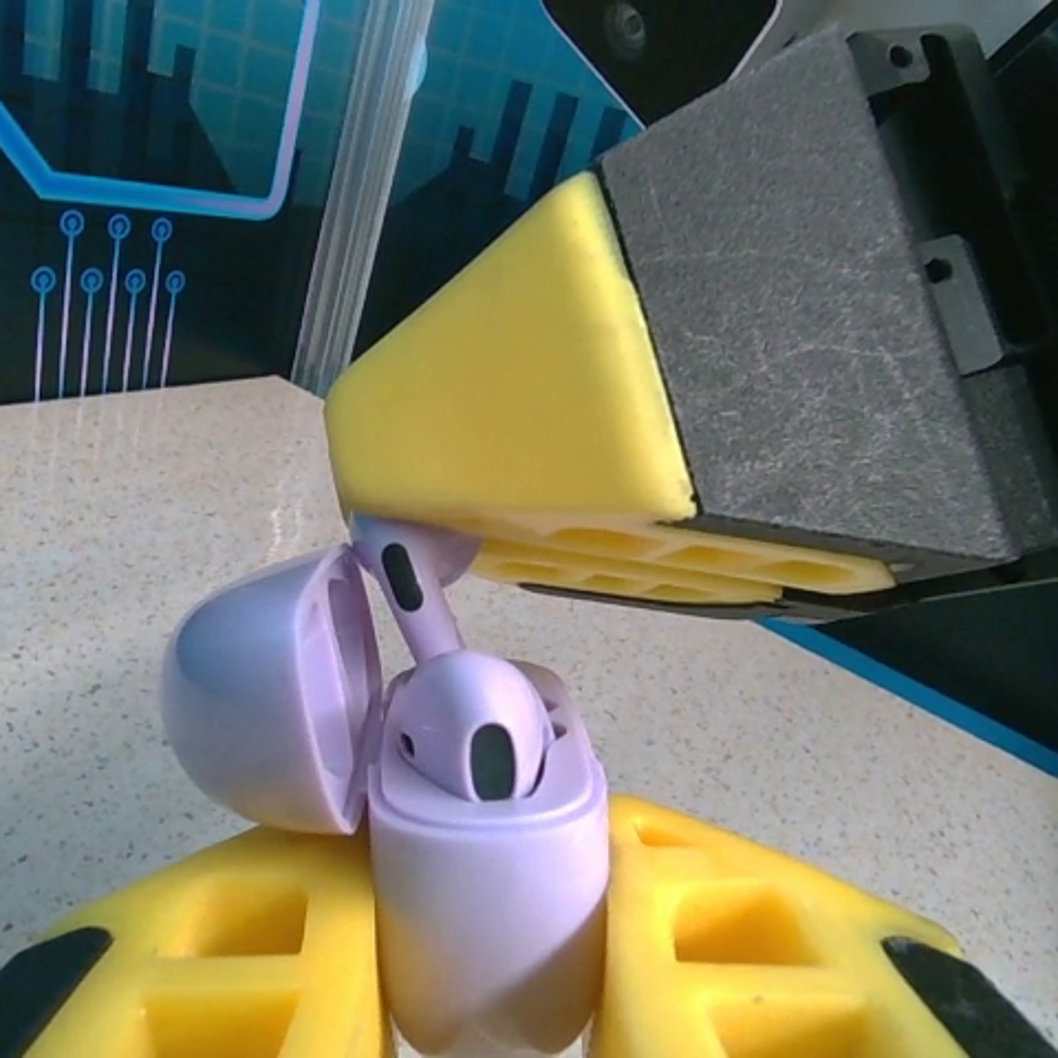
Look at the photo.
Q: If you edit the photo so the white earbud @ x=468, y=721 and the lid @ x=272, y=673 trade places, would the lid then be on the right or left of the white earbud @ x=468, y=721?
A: right
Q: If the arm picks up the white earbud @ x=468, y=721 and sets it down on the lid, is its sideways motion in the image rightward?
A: no
